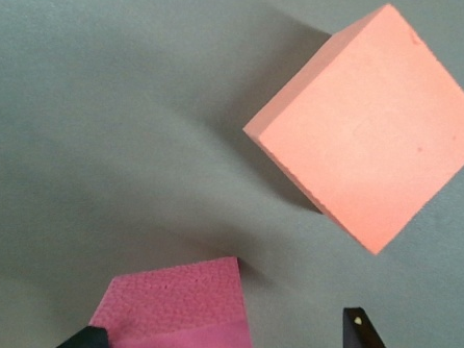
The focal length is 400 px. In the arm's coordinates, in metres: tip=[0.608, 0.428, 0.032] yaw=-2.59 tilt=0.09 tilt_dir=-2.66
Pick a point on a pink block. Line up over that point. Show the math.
Pink block: pixel (174, 322)
Spot straight below the gripper: (225, 314)
Error right in the image ≈ -0.020 m
Error up in the image ≈ 0.006 m
Image right, in the arm's axes = (cos(yaw), sin(yaw)) = (cos(-2.59), sin(-2.59)) = (-0.852, -0.524)
Image up, in the arm's axes = (-sin(yaw), cos(yaw)) = (0.524, -0.852)
Move = error right · image right + error up · image up = -0.020 · (-0.852, -0.524) + 0.006 · (0.524, -0.852) = (0.020, 0.005) m
Target = tip + move = (0.608, 0.428) + (0.020, 0.005) = (0.628, 0.433) m
Length of the move = √(0.020² + 0.005²) = 0.021 m
Lined up before the move (within 0.02 m)? 0.021 ≥ 0.02, so no
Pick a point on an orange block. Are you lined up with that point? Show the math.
Orange block: pixel (372, 126)
Spot straight below the gripper: (225, 314)
Error right in the image ≈ 0.050 m
Error up in the image ≈ 0.076 m
Image right, in the arm's axes = (cos(yaw), sin(yaw)) = (cos(-2.59), sin(-2.59)) = (-0.852, -0.524)
Image up, in the arm's axes = (-sin(yaw), cos(yaw)) = (0.524, -0.852)
Move = error right · image right + error up · image up = 0.050 · (-0.852, -0.524) + 0.076 · (0.524, -0.852) = (-0.003, -0.091) m
Target = tip + move = (0.608, 0.428) + (-0.003, -0.091) = (0.605, 0.337) m
Length of the move = √((-0.003)² + (-0.091)²) = 0.091 m
Lined up (within 0.02 m)? 0.091 ≥ 0.02, so no
